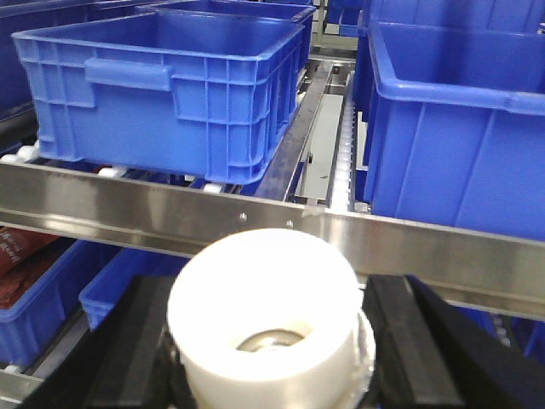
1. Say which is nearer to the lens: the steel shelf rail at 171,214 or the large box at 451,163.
large box
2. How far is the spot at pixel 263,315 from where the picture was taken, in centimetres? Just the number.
11.1
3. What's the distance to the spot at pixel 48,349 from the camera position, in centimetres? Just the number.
88.7
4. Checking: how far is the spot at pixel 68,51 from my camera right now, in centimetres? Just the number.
52.6
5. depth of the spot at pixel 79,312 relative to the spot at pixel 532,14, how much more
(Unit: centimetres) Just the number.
19.5
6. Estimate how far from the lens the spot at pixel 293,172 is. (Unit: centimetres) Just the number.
58.6
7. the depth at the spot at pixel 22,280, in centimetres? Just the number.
98.7
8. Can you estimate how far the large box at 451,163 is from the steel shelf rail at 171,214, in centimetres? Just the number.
32.0
